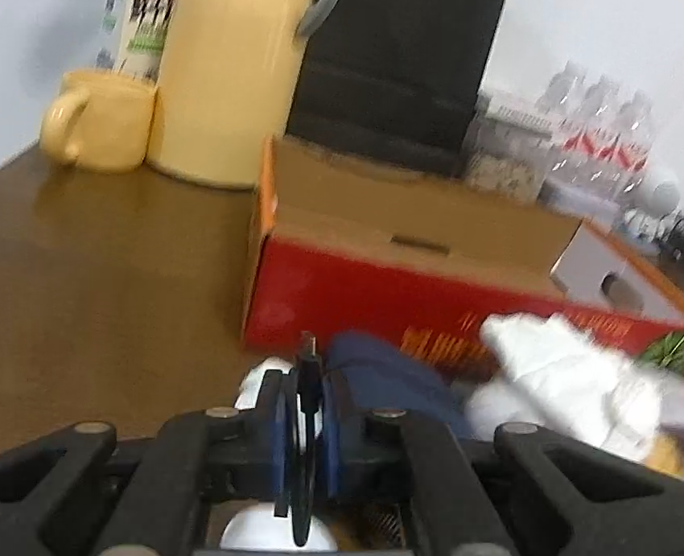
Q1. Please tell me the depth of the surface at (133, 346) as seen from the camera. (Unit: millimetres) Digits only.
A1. 307

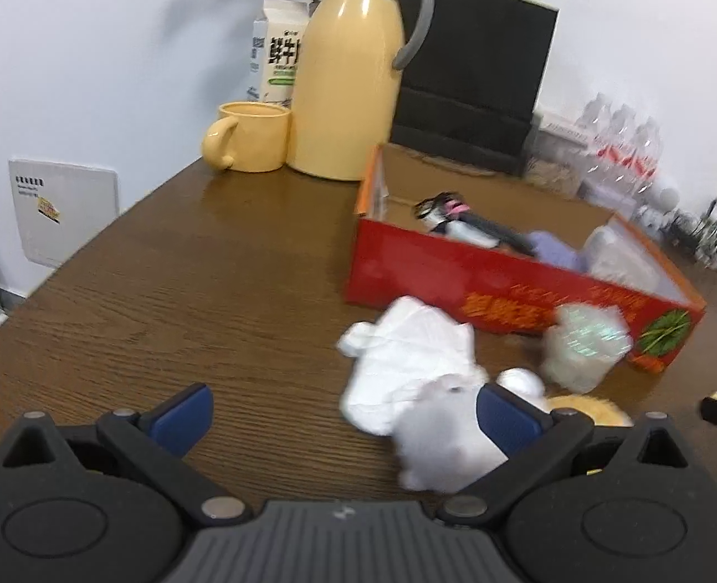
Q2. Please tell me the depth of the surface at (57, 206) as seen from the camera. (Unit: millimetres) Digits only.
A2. 872

